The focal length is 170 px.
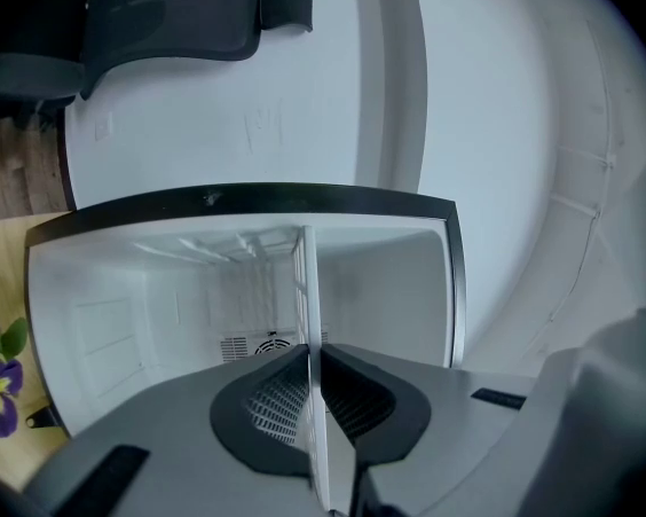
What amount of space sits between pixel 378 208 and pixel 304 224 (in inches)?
2.06

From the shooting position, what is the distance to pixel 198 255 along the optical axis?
0.147m

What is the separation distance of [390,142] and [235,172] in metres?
0.529

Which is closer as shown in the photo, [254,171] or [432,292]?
[432,292]

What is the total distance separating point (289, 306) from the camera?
0.940 ft

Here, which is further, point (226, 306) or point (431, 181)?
point (431, 181)

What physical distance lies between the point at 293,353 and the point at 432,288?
0.124 m

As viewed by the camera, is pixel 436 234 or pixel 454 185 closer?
pixel 436 234

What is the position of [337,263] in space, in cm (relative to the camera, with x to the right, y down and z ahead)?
(2.4, 0.8, 29.2)

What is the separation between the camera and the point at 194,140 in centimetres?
37.7

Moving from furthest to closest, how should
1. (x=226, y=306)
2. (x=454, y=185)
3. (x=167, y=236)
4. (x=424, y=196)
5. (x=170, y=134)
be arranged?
(x=454, y=185)
(x=170, y=134)
(x=226, y=306)
(x=424, y=196)
(x=167, y=236)

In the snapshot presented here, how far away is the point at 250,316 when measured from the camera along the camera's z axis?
269 mm

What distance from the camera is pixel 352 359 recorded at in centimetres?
8.4

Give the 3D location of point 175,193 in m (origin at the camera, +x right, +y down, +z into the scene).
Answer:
(-0.088, -0.040, 0.080)

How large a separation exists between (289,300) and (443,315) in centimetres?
22.8

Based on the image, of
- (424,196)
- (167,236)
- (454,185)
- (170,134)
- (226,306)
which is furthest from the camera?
(454,185)

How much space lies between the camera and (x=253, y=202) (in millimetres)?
92

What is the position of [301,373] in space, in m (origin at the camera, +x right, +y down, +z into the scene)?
(-0.012, 0.071, 0.094)

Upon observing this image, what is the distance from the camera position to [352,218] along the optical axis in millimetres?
108

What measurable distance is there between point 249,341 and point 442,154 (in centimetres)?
72.4

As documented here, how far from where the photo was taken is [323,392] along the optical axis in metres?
0.099

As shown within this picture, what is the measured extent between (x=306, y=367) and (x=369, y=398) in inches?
1.83

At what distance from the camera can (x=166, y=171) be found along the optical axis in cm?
38.3
